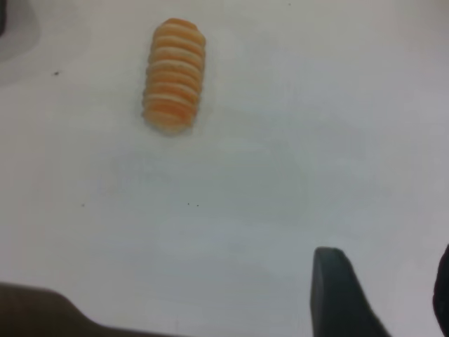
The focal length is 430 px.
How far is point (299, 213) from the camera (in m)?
0.449
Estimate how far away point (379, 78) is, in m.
0.536
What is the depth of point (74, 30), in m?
0.541
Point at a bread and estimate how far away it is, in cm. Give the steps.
Pixel: (174, 76)
Opposite edges: (146, 72), (202, 80)
Size in the image = sqrt((202 - 146)**2 + (80 - 72)**2) = 57 px
Actual size ~ 6.4 cm
Distance from the camera = focal length * actual size / size in the image = 430 * 6.4 / 57 = 48.3 cm
